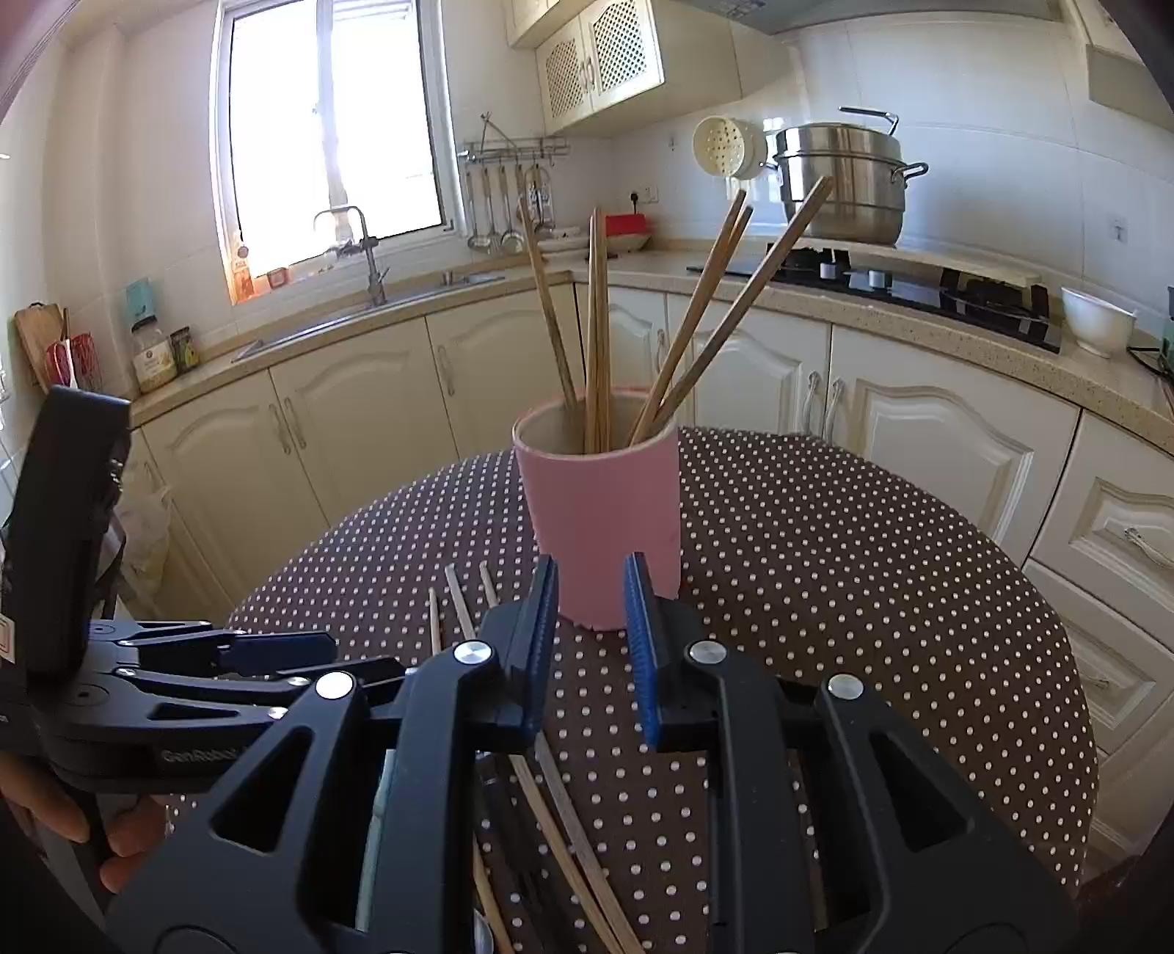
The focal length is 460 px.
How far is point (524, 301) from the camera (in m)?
1.186
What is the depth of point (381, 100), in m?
1.228
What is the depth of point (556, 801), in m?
0.149
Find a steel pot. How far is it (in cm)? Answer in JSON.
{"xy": [843, 183], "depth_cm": 65.0}
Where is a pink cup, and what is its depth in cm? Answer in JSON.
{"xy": [602, 514], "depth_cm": 20.2}
